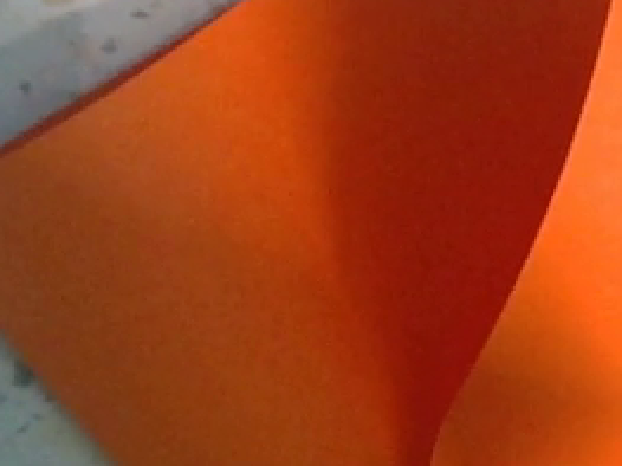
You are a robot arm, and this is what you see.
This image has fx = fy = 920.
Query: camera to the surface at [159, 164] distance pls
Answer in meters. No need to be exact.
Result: 0.07 m
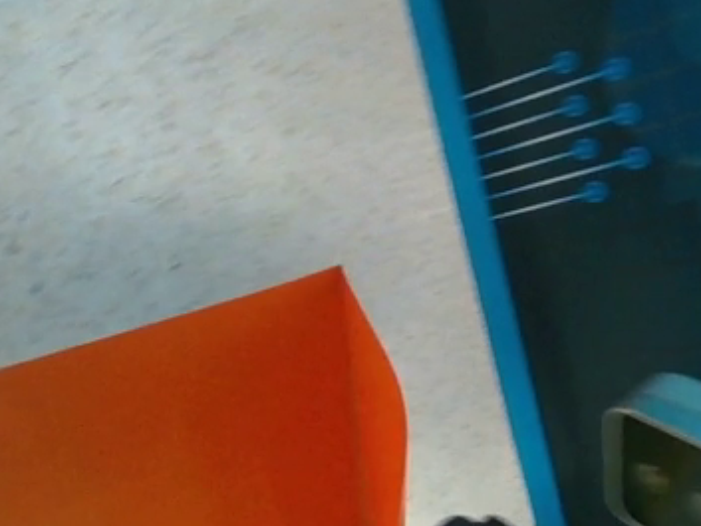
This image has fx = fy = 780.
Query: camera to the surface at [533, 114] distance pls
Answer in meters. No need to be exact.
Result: 0.69 m
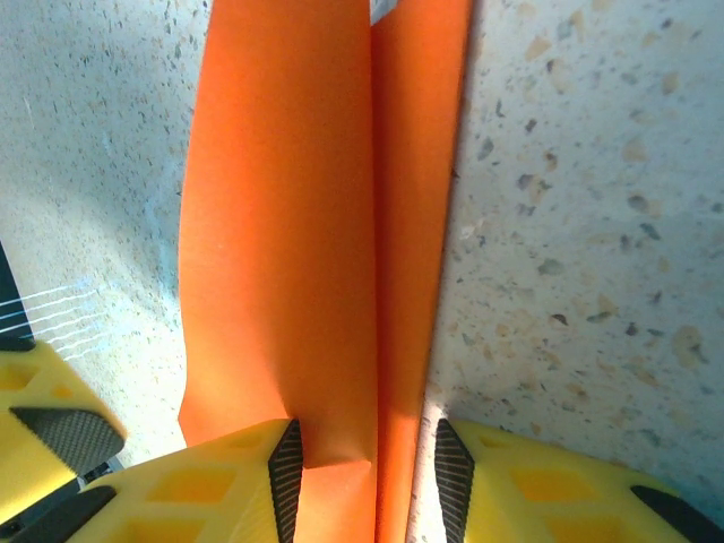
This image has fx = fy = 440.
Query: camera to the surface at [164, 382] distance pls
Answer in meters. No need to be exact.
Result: 0.22 m
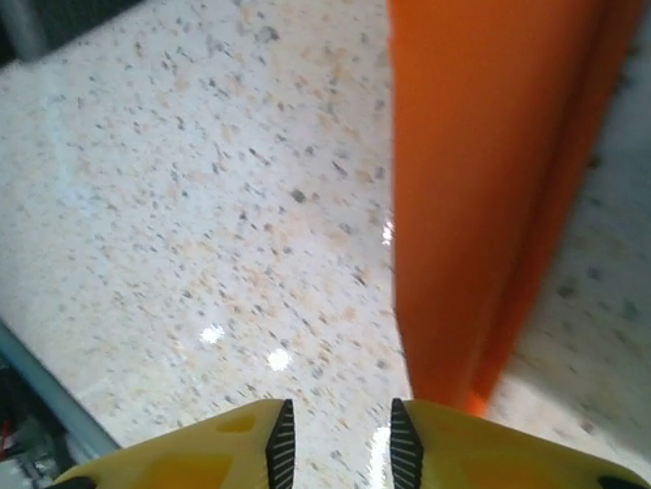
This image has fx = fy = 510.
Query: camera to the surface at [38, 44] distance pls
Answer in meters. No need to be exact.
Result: 0.05 m
